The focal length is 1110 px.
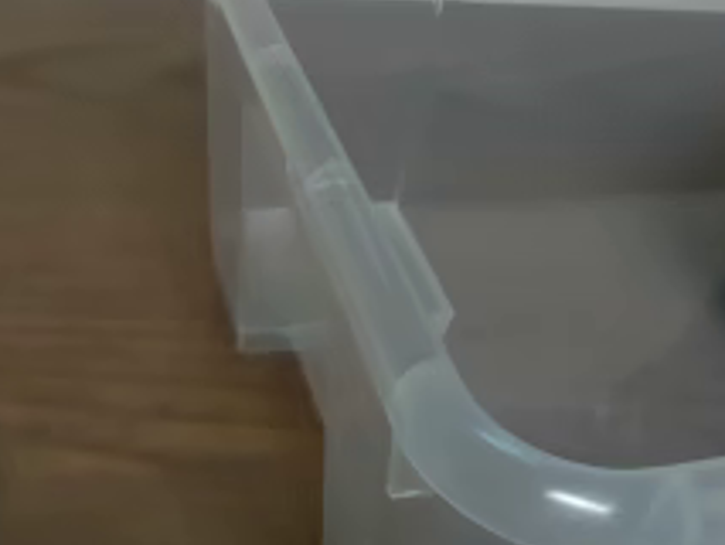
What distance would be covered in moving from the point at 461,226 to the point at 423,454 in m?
0.29

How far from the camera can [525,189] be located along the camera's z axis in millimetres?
458

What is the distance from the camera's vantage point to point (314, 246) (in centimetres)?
20.1

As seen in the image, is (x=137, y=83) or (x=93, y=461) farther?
(x=137, y=83)

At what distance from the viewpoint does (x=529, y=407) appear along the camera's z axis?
14.42 inches

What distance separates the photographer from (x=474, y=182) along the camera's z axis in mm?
451

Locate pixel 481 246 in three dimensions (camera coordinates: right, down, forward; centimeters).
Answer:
(4.5, -1.1, 43.6)

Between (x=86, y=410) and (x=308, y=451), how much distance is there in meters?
0.07

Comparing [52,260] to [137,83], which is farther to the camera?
[137,83]

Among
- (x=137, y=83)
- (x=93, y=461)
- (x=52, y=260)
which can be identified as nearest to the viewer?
(x=93, y=461)

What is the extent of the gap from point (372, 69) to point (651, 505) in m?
0.27

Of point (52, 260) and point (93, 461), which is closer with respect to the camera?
point (93, 461)

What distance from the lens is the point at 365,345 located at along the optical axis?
178mm

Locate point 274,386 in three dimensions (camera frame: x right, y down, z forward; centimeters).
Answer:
(-2.9, 3.6, 35.9)

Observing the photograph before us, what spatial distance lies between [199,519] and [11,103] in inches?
9.61

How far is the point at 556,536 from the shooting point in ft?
0.51

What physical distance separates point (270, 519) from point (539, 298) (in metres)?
0.15

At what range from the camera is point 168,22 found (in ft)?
1.85

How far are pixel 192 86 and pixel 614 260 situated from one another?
0.21 m

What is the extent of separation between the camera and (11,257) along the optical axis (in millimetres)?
392

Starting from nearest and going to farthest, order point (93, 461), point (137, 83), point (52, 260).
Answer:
point (93, 461) < point (52, 260) < point (137, 83)

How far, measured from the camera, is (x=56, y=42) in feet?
1.74

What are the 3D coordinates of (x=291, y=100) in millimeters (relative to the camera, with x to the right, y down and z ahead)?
(-16, -37, 238)
